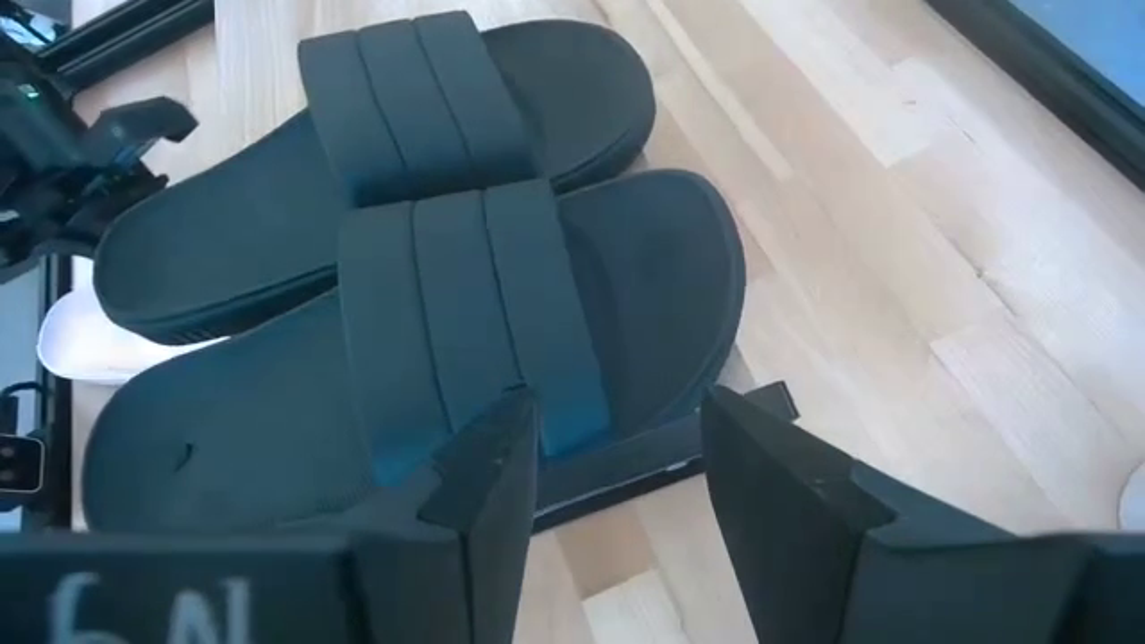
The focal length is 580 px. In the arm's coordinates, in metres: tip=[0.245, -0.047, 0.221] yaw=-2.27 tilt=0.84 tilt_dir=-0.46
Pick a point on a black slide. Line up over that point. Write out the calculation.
Black slide: pixel (237, 267)
Where the gripper would land: (703, 538)
Error right in the image ≈ -0.167 m
Error up in the image ≈ 0.091 m
Image right, in the arm's axes = (cos(yaw), sin(yaw)) = (cos(-2.27), sin(-2.27)) = (-0.644, -0.765)
Image up, in the arm's axes = (-sin(yaw), cos(yaw)) = (0.765, -0.644)
Move = error right × image right + error up × image up = -0.167 × (-0.644, -0.765) + 0.091 × (0.765, -0.644) = (0.177, 0.069) m
Goal = tip + move = (0.245, -0.047) + (0.177, 0.069) = (0.422, 0.022) m
Distance to move = √(0.177² + 0.069²) = 0.190 m
Lined up before moving (within 0.02 m)? 0.190 ≥ 0.02, so no
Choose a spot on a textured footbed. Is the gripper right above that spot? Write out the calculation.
Textured footbed: pixel (228, 448)
Where the gripper would land: (703, 538)
Error right in the image ≈ -0.154 m
Error up in the image ≈ 0.018 m
Image right, in the arm's axes = (cos(yaw), sin(yaw)) = (cos(-2.27), sin(-2.27)) = (-0.644, -0.765)
Image up, in the arm's axes = (-sin(yaw), cos(yaw)) = (0.765, -0.644)
Move = error right × image right + error up × image up = -0.154 × (-0.644, -0.765) + 0.018 × (0.765, -0.644) = (0.113, 0.106) m
Goal = tip + move = (0.245, -0.047) + (0.113, 0.106) = (0.358, 0.059) m
Distance to move = √(0.113² + 0.106²) = 0.155 m
Lined up (within 0.02 m)? 0.155 ≥ 0.02, so no
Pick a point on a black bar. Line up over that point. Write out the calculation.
Black bar: pixel (1095, 108)
Where the gripper would land: (703, 538)
Error right in the image ≈ 0.252 m
Error up in the image ≈ 0.233 m
Image right, in the arm's axes = (cos(yaw), sin(yaw)) = (cos(-2.27), sin(-2.27)) = (-0.644, -0.765)
Image up, in the arm's axes = (-sin(yaw), cos(yaw)) = (0.765, -0.644)
Move = error right × image right + error up × image up = 0.252 × (-0.644, -0.765) + 0.233 × (0.765, -0.644) = (0.016, -0.343) m
Goal = tip + move = (0.245, -0.047) + (0.016, -0.343) = (0.261, -0.390) m
Distance to move = √(0.016² + (-0.343)²) = 0.343 m
Lined up before moving (within 0.02 m)? 0.343 ≥ 0.02, so no
